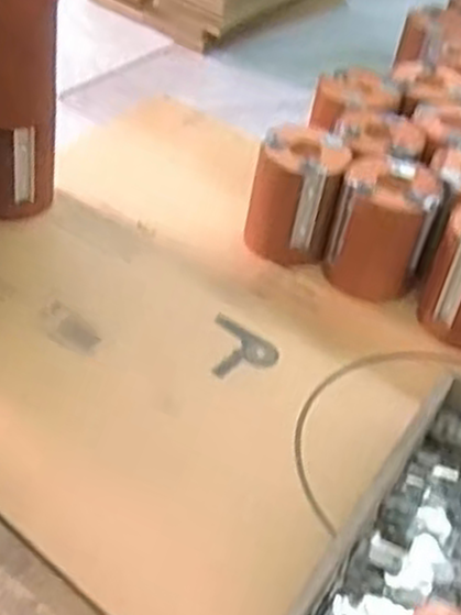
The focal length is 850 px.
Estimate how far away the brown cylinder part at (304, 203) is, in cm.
75.7
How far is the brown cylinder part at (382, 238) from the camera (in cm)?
72.1
